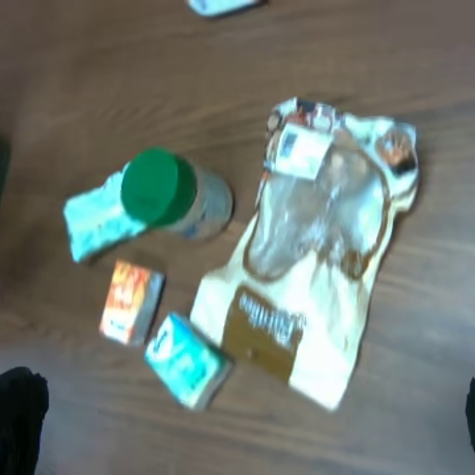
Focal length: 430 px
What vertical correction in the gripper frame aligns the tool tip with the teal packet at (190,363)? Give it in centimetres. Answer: down: 18.6
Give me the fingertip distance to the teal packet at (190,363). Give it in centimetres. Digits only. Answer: 29.7
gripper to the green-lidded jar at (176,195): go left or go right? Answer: left
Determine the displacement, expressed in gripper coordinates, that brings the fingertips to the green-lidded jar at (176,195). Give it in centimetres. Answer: left: 7.2 / down: 4.3 / forward: 25.4
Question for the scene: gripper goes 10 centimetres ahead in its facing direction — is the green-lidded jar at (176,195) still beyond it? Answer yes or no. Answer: Yes.
